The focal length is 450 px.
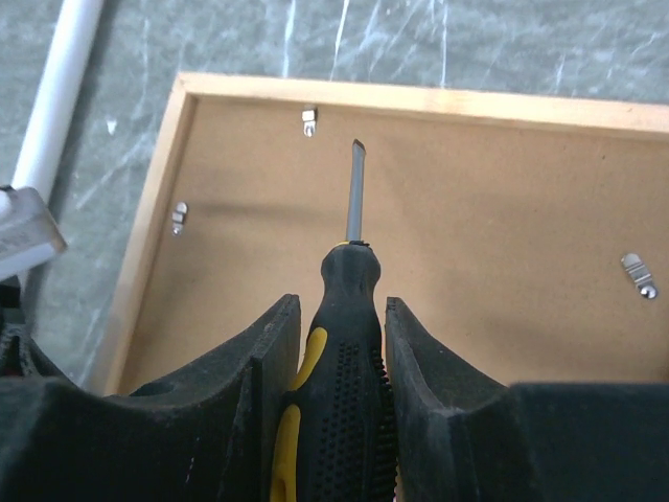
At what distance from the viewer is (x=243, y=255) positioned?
11.34 inches

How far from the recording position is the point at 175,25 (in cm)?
35.3

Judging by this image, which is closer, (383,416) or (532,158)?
(383,416)

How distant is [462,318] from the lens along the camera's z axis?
0.765 ft

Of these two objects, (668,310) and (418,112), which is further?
(418,112)

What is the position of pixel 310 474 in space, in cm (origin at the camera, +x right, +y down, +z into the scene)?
(-0.5, 4.7, 9.5)

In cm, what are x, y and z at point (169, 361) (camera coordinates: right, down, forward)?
(-10.5, 7.1, 29.6)

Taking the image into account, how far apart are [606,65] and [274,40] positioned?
211 mm

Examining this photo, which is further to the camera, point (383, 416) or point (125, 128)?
point (125, 128)

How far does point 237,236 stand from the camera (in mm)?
292

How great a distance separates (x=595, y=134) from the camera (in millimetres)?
222

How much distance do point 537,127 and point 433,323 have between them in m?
0.117

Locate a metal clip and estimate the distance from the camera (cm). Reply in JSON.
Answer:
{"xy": [308, 122], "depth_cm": 28.4}

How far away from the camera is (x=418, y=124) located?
10.18 inches

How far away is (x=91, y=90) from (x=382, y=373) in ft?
1.217

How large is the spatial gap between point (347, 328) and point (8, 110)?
43.3 centimetres

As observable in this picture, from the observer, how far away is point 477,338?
0.229m

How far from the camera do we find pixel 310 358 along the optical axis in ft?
0.391
